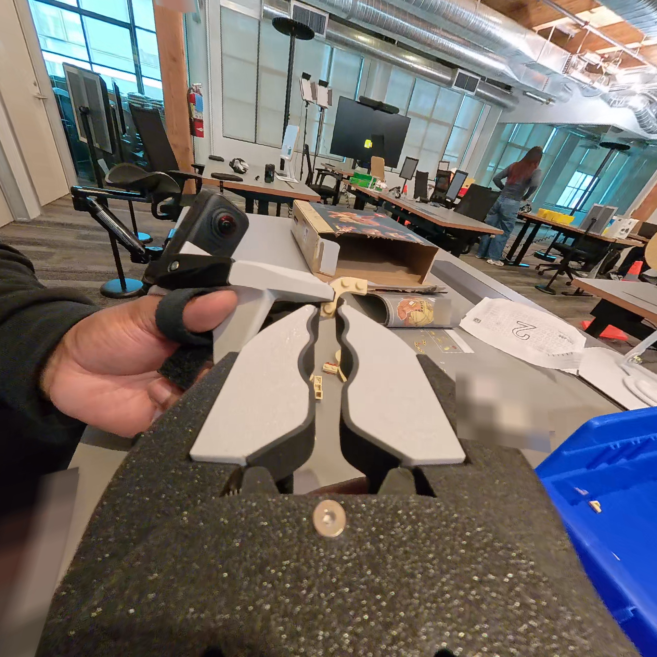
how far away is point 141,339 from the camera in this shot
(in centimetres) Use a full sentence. From where the picture was taken, point 141,339 is about 16.0 cm away.
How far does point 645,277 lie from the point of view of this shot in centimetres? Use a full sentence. The distance between the lens and point 645,277 is 411.2 cm.
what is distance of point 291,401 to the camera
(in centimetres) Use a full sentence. Seen from the camera, point 291,401 lies at a depth of 7.7 cm.
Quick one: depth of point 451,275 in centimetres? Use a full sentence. In this image, the depth of point 451,275 is roughly 67.9 cm.
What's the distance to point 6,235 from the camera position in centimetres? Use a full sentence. The distance from the camera to point 6,235 comes out to 215.1 cm.
